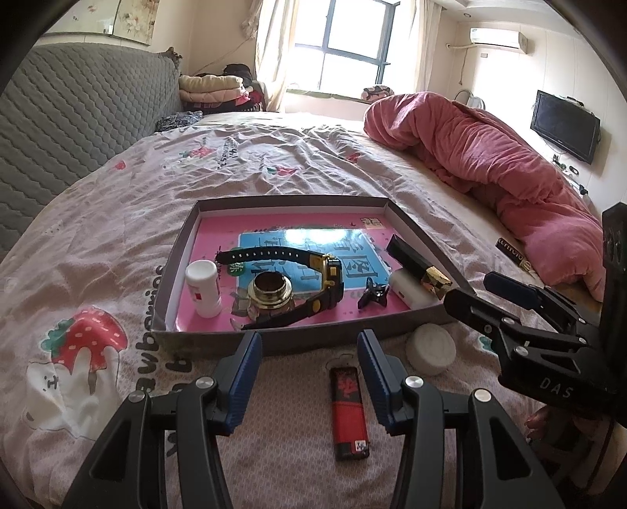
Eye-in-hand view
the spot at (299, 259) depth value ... 9.5 in
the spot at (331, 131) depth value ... 30.6 in
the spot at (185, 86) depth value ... 46.0 in
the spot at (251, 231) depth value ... 12.0 in
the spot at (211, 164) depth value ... 19.0 in
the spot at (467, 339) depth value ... 8.3 in
